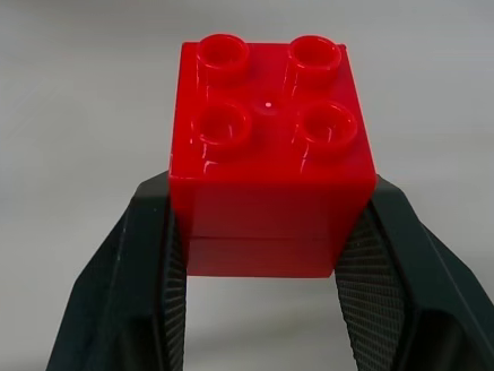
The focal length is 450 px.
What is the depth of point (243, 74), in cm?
7.7
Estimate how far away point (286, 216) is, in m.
0.075
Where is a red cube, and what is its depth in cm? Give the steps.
Position in the image: (271, 175)
Edge pixels: (172, 154), (371, 157)
Apparent size = √((371 - 172)² + (157 - 154)²) = 199 px
True size ≈ 3.1 cm
Depth = focal length × true size / apparent size = 450 × 3.1 / 199 = 7.0 cm
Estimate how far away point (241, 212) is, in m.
0.074
